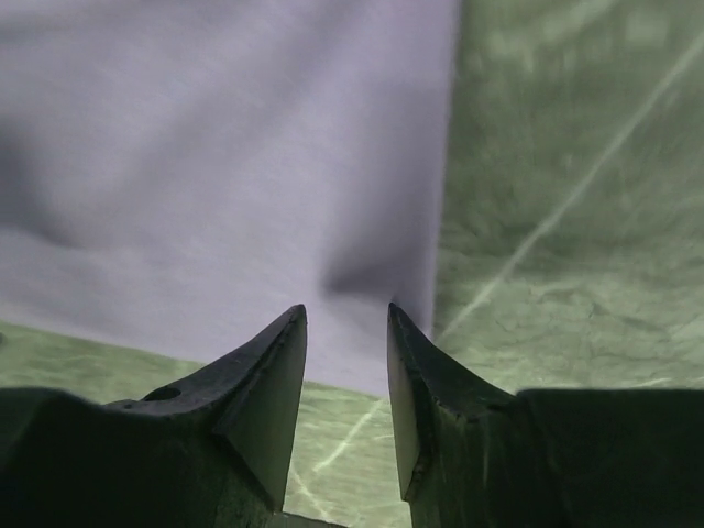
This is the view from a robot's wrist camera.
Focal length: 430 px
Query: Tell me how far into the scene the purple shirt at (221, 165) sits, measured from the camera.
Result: 14.2 cm
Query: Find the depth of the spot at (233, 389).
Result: 7.8 cm
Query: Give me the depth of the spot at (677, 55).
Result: 9.8 cm
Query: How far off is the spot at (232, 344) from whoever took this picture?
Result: 21.2 cm
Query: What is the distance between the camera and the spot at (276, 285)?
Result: 17.6 cm
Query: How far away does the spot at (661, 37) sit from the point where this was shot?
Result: 9.7 cm
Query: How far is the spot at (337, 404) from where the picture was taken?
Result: 23.4 cm
